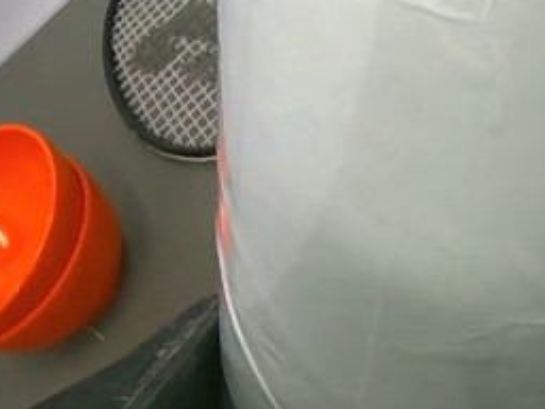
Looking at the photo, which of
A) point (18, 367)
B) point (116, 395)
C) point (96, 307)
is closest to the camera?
point (116, 395)

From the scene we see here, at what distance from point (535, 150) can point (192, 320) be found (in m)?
0.068

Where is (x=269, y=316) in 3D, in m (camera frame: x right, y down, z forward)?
(0.000, 0.014, 0.105)

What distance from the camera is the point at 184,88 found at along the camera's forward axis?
0.521m

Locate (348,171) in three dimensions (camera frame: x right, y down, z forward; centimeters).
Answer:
(0.8, -0.3, 8.8)

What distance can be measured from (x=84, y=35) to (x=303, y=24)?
0.555 meters

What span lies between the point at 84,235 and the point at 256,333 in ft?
1.099

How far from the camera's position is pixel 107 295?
1.517ft

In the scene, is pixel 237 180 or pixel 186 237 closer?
pixel 237 180

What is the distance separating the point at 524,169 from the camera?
0.082 meters

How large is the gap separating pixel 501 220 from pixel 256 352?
3.9 centimetres

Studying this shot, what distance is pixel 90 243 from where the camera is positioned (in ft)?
1.426

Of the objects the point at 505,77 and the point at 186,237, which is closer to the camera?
the point at 505,77

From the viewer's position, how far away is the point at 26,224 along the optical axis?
1.515 ft

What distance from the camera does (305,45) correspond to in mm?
85

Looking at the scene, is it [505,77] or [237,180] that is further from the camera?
[237,180]

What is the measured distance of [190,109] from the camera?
50.9 cm

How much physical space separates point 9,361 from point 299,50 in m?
0.460

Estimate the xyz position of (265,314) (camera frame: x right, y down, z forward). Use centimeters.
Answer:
(-0.1, 1.4, 10.5)

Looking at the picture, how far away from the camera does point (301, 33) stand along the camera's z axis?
8.5 cm

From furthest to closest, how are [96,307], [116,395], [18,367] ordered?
[18,367]
[96,307]
[116,395]

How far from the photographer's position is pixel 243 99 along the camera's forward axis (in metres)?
0.096

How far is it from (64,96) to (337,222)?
0.527 m
